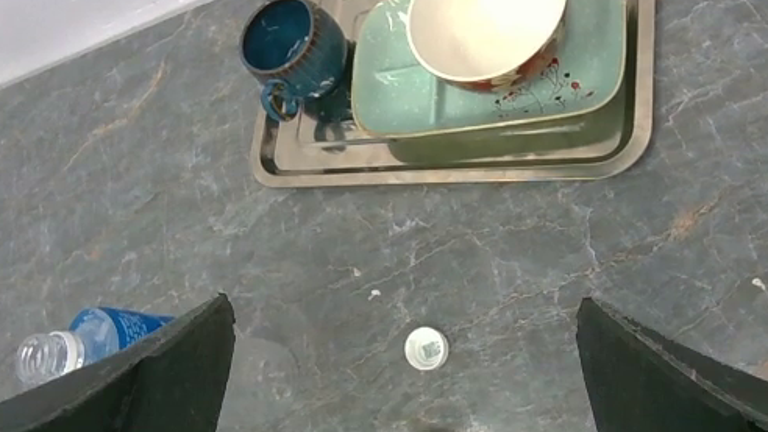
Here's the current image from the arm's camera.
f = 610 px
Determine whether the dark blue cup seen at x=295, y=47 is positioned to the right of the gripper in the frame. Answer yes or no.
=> no
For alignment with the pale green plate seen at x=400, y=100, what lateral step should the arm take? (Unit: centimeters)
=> left by 0.5 cm
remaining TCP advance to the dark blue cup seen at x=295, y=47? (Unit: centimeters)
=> 39.5 cm
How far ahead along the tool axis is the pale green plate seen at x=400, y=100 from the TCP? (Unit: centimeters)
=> 32.5 cm
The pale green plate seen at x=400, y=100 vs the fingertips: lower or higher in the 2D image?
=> higher
